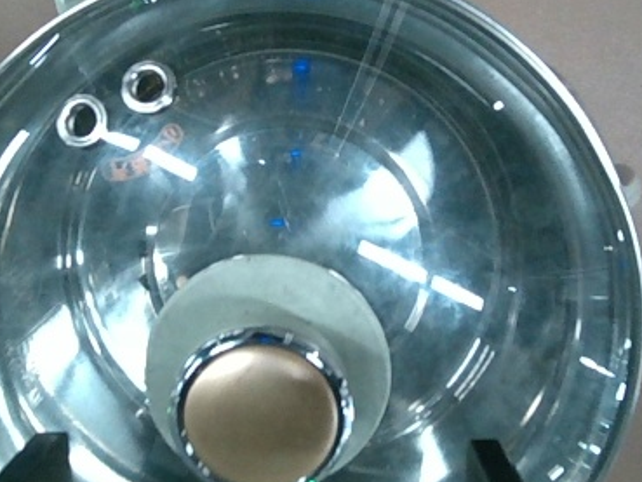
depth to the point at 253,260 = 18.2 cm.
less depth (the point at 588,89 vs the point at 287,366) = The point at 287,366.
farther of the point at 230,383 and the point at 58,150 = The point at 58,150.
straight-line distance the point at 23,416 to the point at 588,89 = 29.3 cm.
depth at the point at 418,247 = 30.8 cm.
